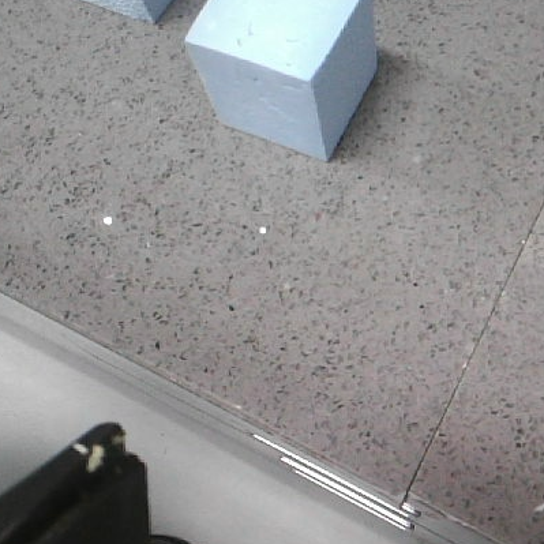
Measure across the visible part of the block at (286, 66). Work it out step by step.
Physical span ≈ 8.5 cm
Endpoints: (195, 66), (375, 66)
Span in pixels = 375 - 195 = 180 px
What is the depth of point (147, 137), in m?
0.33
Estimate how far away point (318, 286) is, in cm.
29.5
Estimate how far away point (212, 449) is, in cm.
115.4
